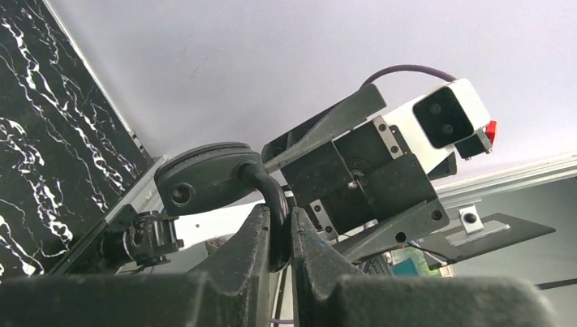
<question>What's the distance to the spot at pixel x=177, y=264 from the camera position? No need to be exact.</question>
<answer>It's 28 in away.</answer>
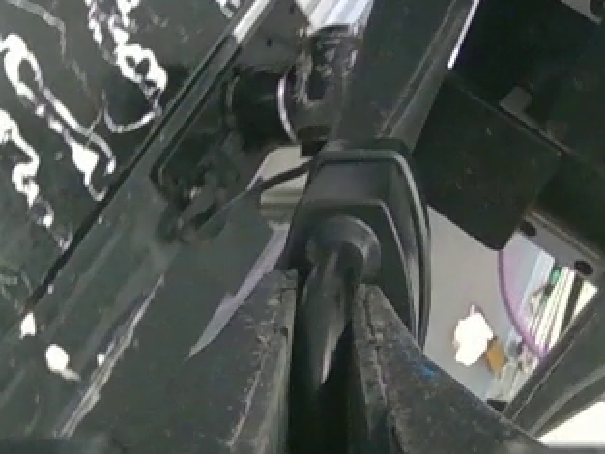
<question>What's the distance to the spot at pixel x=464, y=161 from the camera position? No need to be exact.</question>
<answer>It's 9 in away.</answer>
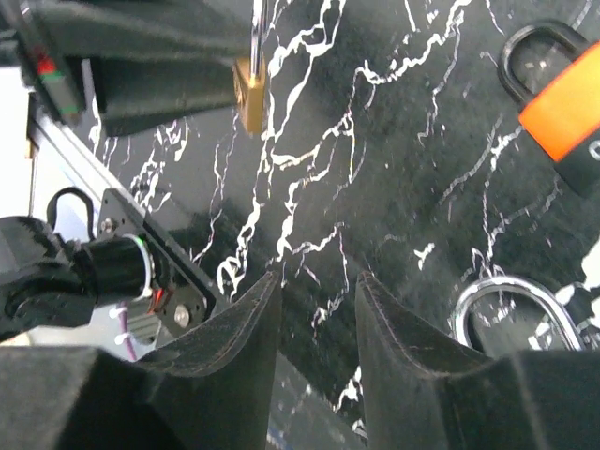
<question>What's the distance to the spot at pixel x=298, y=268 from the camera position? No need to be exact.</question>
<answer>It's 11 in away.</answer>
